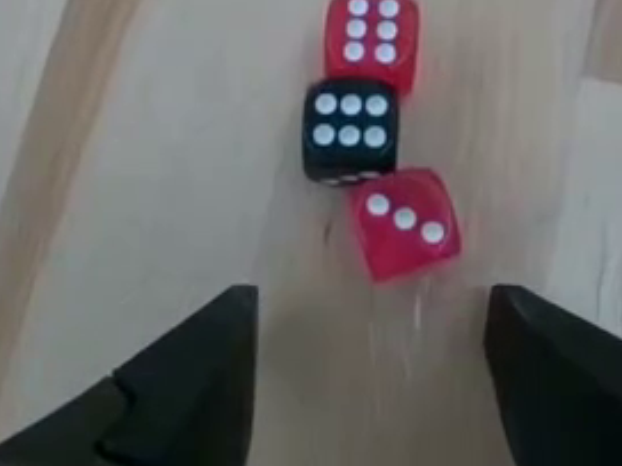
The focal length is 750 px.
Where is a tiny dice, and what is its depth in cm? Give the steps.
Position in the image: (353, 119)
Endpoints: (349, 78), (349, 183)
Size in the image = 183 - 78 = 105 px
True size: about 1.5 cm
Distance from the camera = focal length * true size / size in the image = 750 * 1.5 / 105 = 10.7 cm
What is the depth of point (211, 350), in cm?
8.2
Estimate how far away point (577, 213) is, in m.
0.11
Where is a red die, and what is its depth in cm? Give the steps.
Position in the image: (403, 215)
Endpoints: (388, 174), (420, 267)
Size in the image = sqrt((420 - 388)^2 + (267 - 174)^2) = 98 px
True size: about 1.4 cm
Distance from the camera = focal length * true size / size in the image = 750 * 1.4 / 98 = 10.7 cm
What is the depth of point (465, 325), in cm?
11.2
